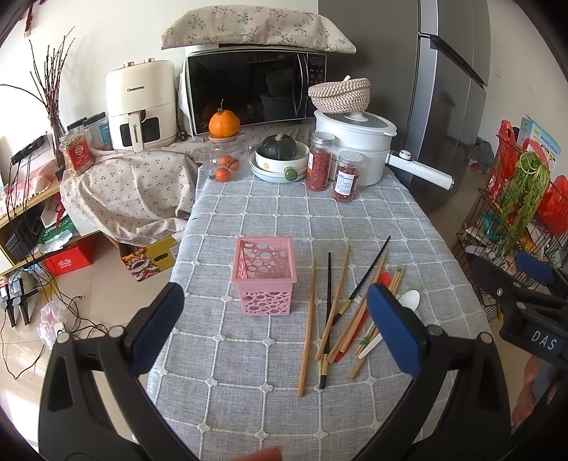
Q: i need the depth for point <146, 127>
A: 52.5 cm.
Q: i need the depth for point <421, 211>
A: 48.9 cm.
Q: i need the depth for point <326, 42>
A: 49.9 cm.
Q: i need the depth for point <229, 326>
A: 29.3 cm.
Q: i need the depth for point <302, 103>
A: 64.7 cm.
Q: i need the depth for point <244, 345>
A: 27.1 cm.
